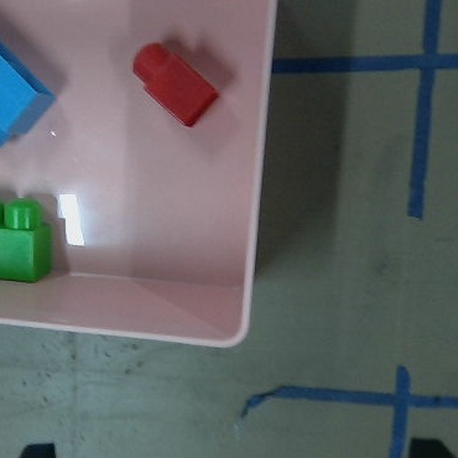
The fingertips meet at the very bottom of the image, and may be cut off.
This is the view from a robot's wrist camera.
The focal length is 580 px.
| required TCP move to reach the green block | 6 inches left, 1 inch up, 10 inches forward |
